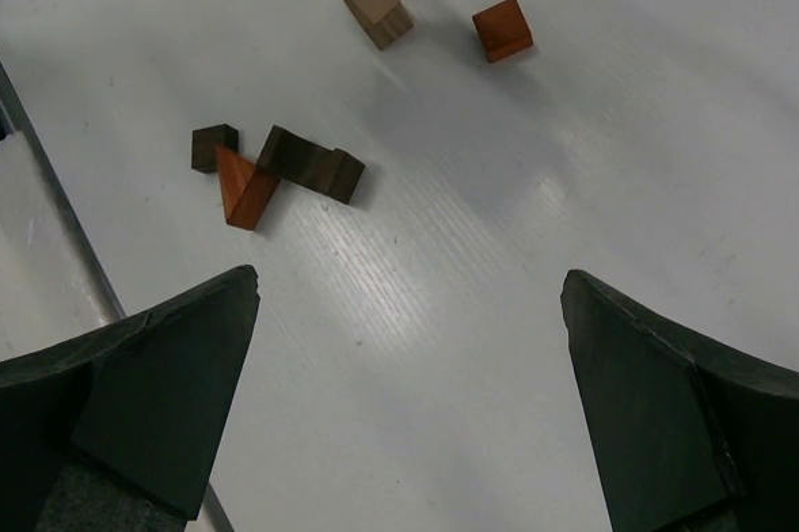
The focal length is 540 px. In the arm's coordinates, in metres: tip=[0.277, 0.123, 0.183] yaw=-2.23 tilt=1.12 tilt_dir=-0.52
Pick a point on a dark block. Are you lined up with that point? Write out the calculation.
Dark block: pixel (206, 139)
Going straight down, the gripper lands at: (507, 309)
Gap right in the picture ≈ -0.209 m
Gap up in the picture ≈ 0.123 m
Picture right, in the arm's axes = (cos(yaw), sin(yaw)) = (cos(-2.23), sin(-2.23)) = (-0.612, -0.790)
Picture up, in the arm's axes = (-sin(yaw), cos(yaw)) = (0.790, -0.612)
Move = gap right × picture right + gap up × picture up = -0.209 × (-0.612, -0.790) + 0.123 × (0.790, -0.612) = (0.225, 0.090) m
Target = tip + move = (0.277, 0.123) + (0.225, 0.090) = (0.502, 0.213) m
Distance to move = √(0.225² + 0.090²) = 0.242 m
Lined up (within 0.02 m)? 0.242 ≥ 0.02, so no
